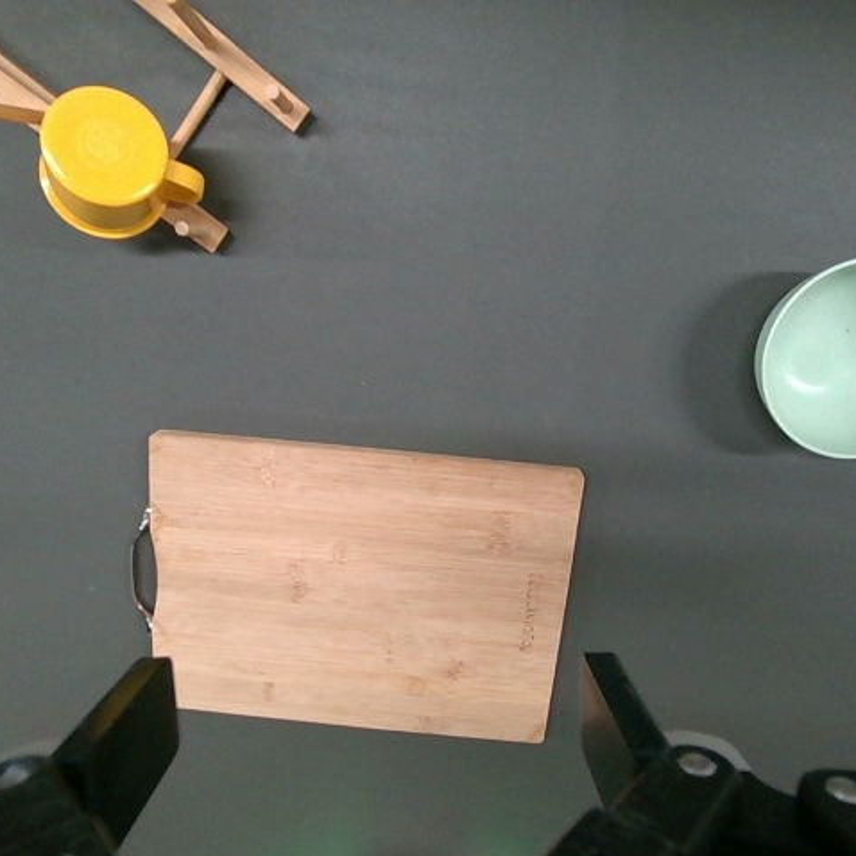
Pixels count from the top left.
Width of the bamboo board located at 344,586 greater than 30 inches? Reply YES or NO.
NO

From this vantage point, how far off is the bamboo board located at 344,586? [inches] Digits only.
21.6

